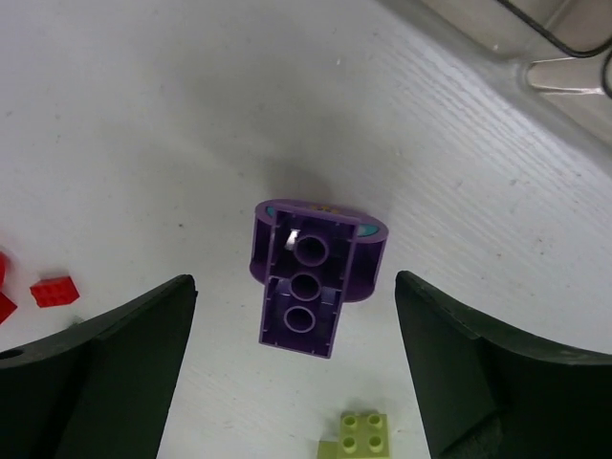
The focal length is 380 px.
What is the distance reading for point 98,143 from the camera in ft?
0.665

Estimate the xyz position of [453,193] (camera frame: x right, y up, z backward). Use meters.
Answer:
(0.073, 0.019, -0.188)

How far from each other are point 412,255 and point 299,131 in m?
0.089

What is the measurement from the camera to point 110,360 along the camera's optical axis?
0.085 m

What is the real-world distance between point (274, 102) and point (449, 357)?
0.140m

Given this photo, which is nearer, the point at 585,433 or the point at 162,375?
the point at 585,433

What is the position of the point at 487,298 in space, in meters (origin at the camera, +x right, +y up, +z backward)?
(0.099, -0.037, -0.207)

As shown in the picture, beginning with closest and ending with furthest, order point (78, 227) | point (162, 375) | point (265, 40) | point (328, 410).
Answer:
point (162, 375) → point (265, 40) → point (78, 227) → point (328, 410)

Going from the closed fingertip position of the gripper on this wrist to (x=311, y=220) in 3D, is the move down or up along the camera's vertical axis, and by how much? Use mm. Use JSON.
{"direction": "up", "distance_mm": 24}

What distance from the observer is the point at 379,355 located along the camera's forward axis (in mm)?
230

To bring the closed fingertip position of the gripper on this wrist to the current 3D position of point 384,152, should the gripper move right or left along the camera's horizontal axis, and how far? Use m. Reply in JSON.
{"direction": "right", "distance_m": 0.043}

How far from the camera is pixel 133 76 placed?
18.7cm

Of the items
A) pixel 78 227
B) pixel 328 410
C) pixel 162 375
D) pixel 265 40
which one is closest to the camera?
pixel 162 375

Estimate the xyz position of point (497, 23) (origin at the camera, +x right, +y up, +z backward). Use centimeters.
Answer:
(8.1, 8.9, -15.9)

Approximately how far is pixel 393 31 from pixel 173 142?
12.0 centimetres

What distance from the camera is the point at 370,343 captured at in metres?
0.228

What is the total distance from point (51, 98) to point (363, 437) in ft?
0.868

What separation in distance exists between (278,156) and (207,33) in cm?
6.5

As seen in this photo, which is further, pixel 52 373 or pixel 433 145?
pixel 433 145

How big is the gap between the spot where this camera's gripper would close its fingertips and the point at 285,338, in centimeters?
2.7

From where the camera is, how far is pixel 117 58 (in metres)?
0.185

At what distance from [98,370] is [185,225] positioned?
141 mm

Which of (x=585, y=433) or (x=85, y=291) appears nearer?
(x=585, y=433)

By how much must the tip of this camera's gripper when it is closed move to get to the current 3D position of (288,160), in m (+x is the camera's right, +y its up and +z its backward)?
(-0.005, 0.056, -0.044)

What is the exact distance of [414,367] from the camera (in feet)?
0.404

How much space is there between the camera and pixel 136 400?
0.097 m

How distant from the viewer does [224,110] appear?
18.8cm
